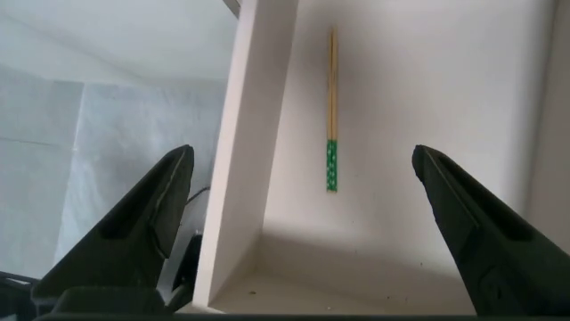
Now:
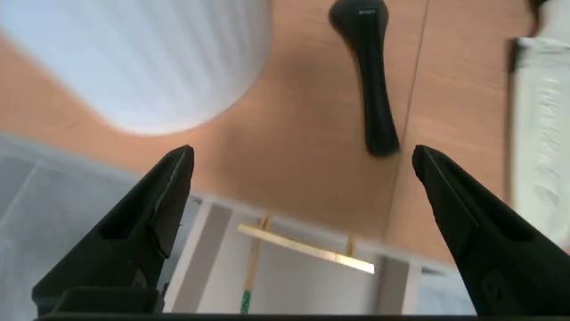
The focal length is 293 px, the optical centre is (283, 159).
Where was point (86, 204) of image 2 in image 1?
[139, 120]
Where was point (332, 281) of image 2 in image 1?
[452, 112]
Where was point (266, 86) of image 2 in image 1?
out of view
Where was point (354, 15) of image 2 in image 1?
out of view
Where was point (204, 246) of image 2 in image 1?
[260, 78]
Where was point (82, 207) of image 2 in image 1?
[136, 123]
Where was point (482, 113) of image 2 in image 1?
out of view
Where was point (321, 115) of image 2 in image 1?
out of view
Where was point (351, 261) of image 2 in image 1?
out of view
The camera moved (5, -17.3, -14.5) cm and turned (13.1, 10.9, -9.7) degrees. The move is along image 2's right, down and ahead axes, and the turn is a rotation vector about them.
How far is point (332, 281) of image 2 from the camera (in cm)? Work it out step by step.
Same point in image 1: (452, 112)
Lens distortion: small
Corrected for the turn = (452, 112) rotated by (-13.1, -10.9, 9.7) degrees = (384, 203)
Shift in y = 203 - 281 = -78 px
Pixels from centre = 203 - 159 = 44 px
Depth = (focal length * move down - pixels from centre * move ahead) / shift = (293 * (-17.3) - 44 * (-14.5)) / (-78) = (-5068.9 - (-638)) / (-78) = -4430.9 / (-78) = 56.8 cm
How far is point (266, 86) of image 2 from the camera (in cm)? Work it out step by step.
Same point in image 1: out of view, so can't triangulate
Estimated depth ≈ 22.6 cm
